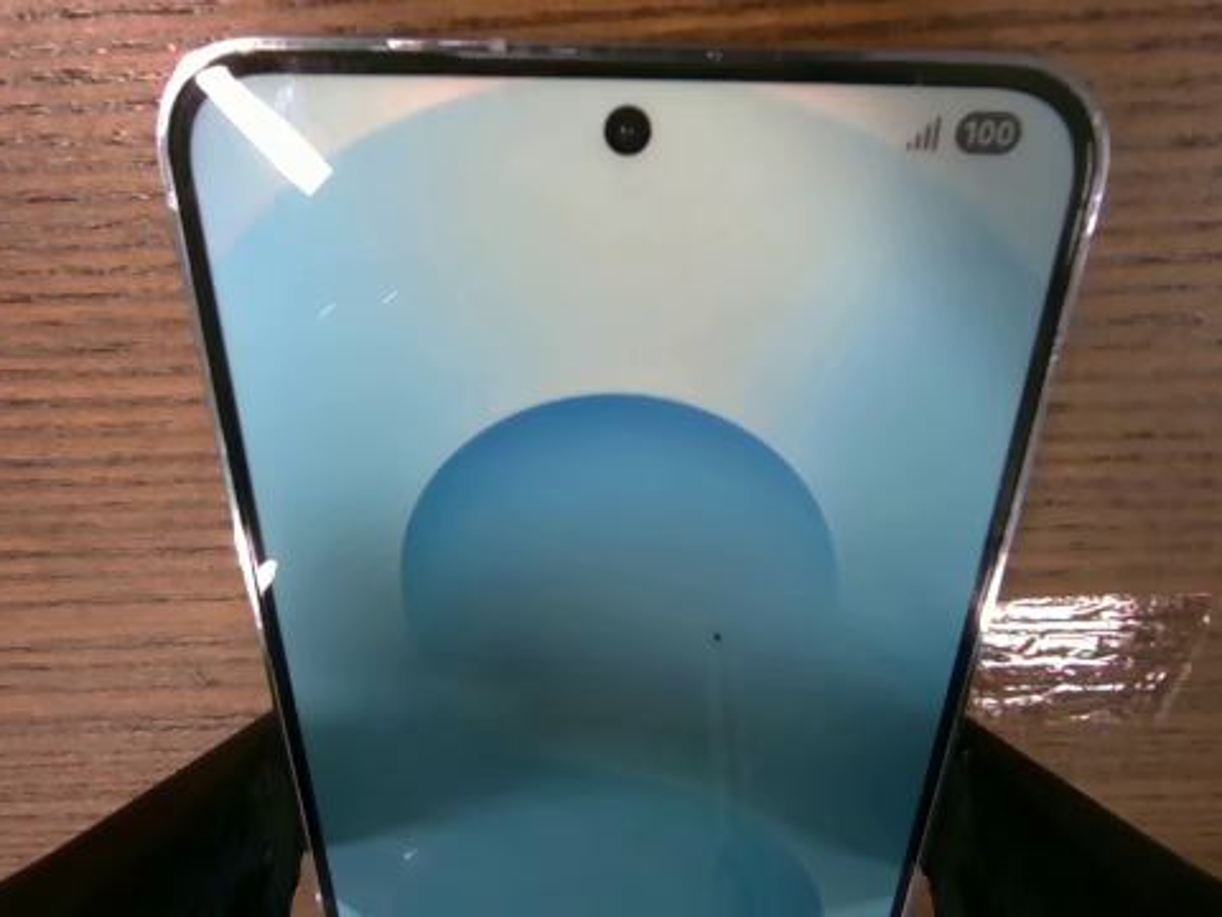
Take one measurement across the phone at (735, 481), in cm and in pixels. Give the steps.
Actual size ~ 6.8 cm
Edges: (231, 476), (1017, 485)
Size in pixels = sqrt((1017 - 231)**2 + (485 - 476)**2) = 786 px
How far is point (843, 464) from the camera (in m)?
0.07
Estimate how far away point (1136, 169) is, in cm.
6.9
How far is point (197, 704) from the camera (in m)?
0.09
